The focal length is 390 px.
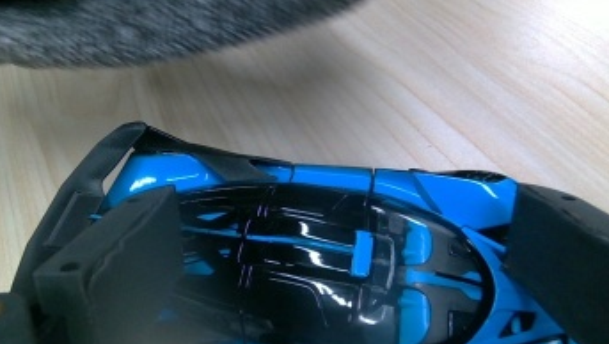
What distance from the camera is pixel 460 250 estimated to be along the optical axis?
0.315 ft

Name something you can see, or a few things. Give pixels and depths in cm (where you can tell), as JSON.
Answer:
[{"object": "cloth", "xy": [137, 15]}, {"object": "car", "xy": [316, 263], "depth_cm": 9.1}]

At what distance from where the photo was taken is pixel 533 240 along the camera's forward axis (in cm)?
7.6

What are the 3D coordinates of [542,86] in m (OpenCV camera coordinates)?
(0.096, -0.035, 0.154)

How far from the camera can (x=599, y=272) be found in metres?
0.062

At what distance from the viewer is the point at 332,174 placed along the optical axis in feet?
0.364

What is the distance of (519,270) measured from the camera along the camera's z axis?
0.080 meters

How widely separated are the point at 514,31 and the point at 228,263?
0.163 metres

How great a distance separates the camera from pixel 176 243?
0.082m

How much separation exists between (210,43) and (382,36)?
4.01 inches

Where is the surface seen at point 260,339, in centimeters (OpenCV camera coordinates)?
(-1.0, 3.9, 8.8)

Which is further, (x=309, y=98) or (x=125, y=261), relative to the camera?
(x=309, y=98)

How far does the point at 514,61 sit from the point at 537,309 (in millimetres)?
120

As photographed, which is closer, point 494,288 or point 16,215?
point 494,288

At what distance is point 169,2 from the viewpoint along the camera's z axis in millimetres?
105

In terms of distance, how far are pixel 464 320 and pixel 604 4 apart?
0.174 metres

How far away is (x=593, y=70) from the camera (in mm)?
155

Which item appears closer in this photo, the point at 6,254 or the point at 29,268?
the point at 29,268
